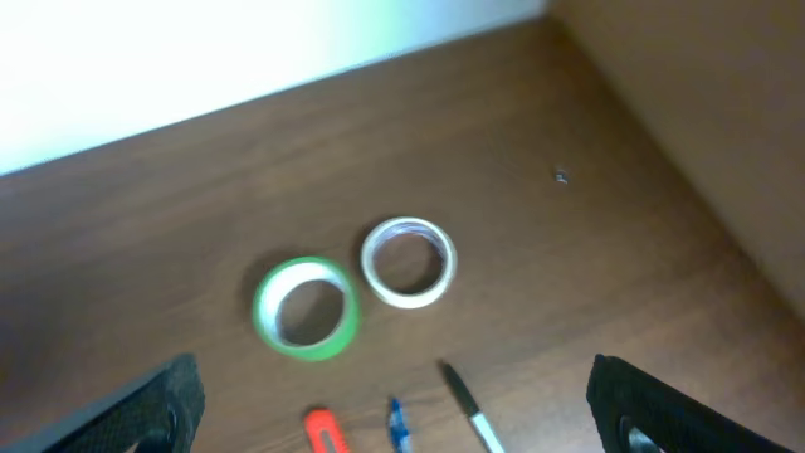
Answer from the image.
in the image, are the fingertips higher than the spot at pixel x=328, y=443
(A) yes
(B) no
(A)

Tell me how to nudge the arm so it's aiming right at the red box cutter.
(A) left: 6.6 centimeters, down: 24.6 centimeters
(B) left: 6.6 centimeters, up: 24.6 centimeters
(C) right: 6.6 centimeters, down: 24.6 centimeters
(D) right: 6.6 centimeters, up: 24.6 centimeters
(A)

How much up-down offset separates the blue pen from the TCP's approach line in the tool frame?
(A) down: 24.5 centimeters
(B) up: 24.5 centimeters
(A)

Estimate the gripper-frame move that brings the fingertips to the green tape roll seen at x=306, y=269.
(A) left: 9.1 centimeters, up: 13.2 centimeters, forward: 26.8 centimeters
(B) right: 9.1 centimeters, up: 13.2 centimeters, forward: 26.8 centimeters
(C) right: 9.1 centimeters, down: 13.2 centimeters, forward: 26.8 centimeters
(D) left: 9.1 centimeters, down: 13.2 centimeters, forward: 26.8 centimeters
(D)

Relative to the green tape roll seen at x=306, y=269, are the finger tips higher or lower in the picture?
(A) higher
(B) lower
(B)

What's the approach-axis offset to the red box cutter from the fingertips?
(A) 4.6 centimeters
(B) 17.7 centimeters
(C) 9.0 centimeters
(B)

